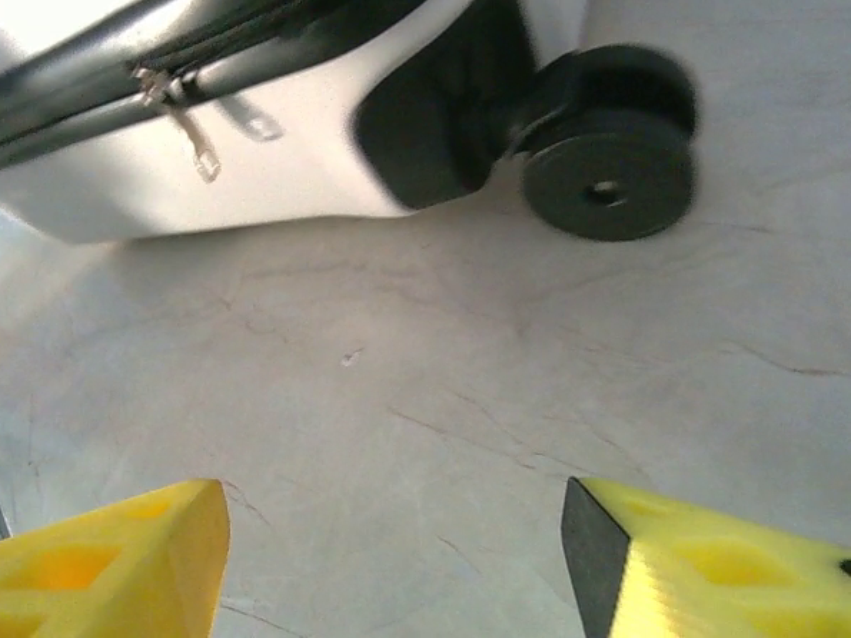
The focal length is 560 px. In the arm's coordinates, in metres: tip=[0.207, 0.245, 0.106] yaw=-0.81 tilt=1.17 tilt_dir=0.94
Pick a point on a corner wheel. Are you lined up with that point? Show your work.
Corner wheel: at (608, 165)
Spot straight below the gripper: (527, 606)
Offset right in the image ≈ 0.056 m
Offset up in the image ≈ 0.117 m
Image right, in the arm's axes = (cos(yaw), sin(yaw)) = (cos(-0.81), sin(-0.81)) = (0.689, -0.724)
Image up, in the arm's axes = (-sin(yaw), cos(yaw)) = (0.724, 0.689)
Move = offset right * image right + offset up * image up = 0.056 * (0.689, -0.724) + 0.117 * (0.724, 0.689) = (0.123, 0.040) m
New position = tip + move = (0.207, 0.245) + (0.123, 0.040) = (0.330, 0.285) m
Distance to move = sqrt(0.123^2 + 0.040^2) = 0.129 m
Lined up (within 0.02 m)? 0.129 >= 0.02, so no
